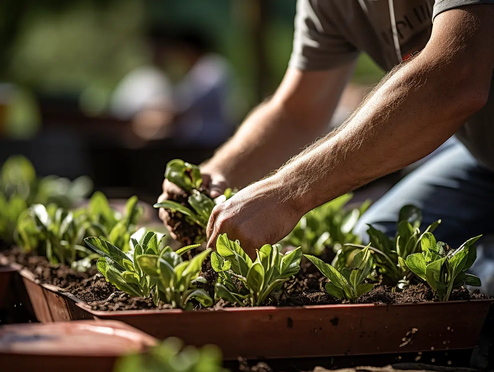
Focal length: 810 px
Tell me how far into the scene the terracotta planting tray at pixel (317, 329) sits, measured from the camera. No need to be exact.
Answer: 928 millimetres
